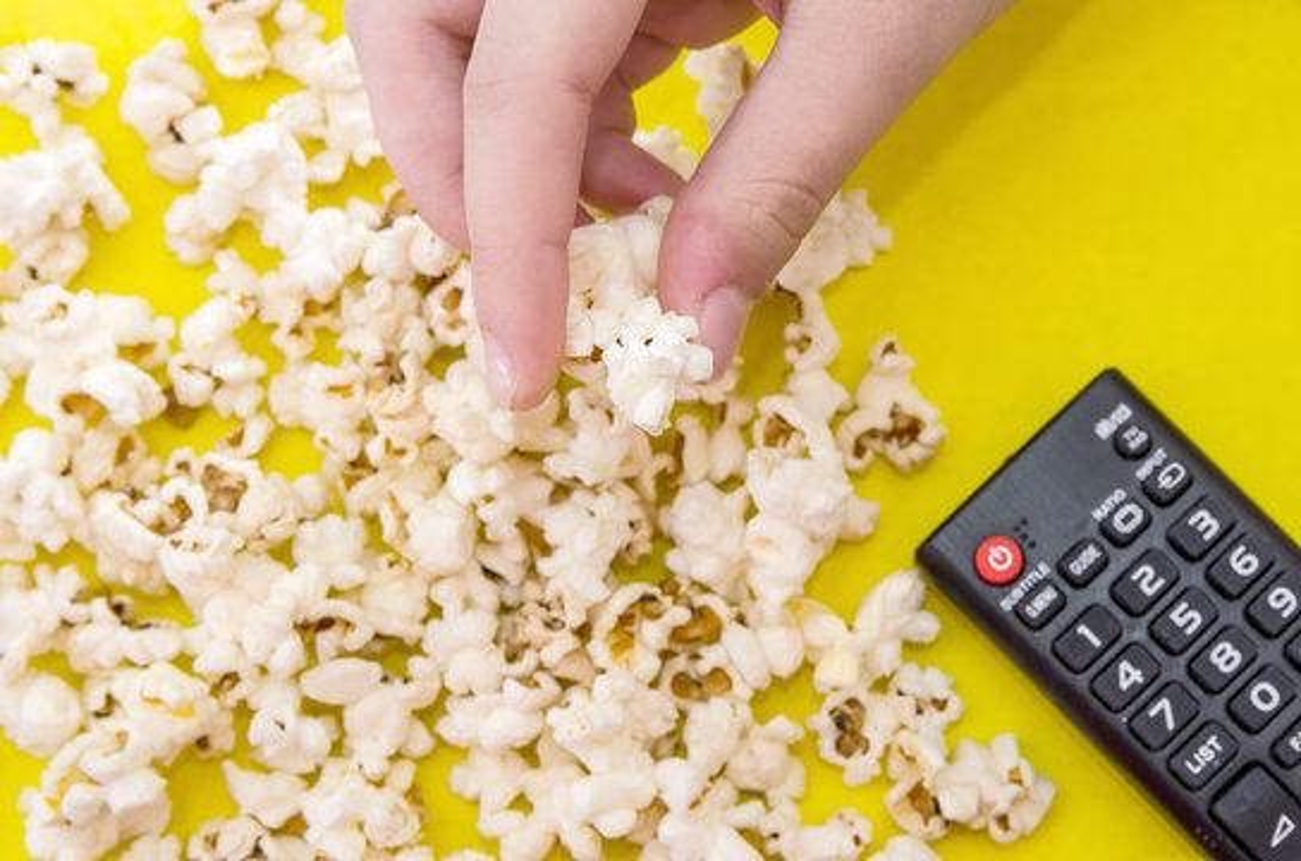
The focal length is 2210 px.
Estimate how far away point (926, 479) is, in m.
0.36
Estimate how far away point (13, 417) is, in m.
0.37
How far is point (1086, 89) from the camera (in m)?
0.37
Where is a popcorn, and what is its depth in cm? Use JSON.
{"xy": [170, 111], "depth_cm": 37.0}
